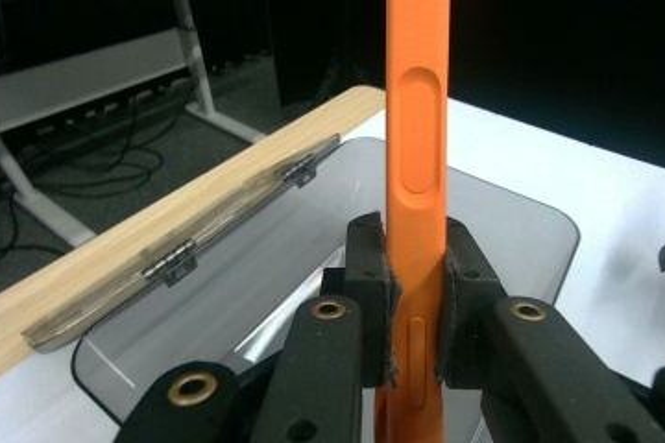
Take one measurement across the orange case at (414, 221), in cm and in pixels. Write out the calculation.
True size ≈ 1.3 cm
Opposite edges: (387, 221), (446, 221)
Size in the image = 446 - 387 = 59 px
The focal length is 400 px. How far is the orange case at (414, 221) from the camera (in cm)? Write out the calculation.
Depth = focal length · true size / size in the image = 400 · 1.3 / 59 = 8.8 cm
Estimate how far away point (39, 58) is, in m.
1.273
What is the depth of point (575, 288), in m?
0.335
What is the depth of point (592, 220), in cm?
39.7
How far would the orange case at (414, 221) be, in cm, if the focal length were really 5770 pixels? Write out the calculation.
Depth = focal length · true size / size in the image = 5770 · 1.3 / 59 = 127.1 cm
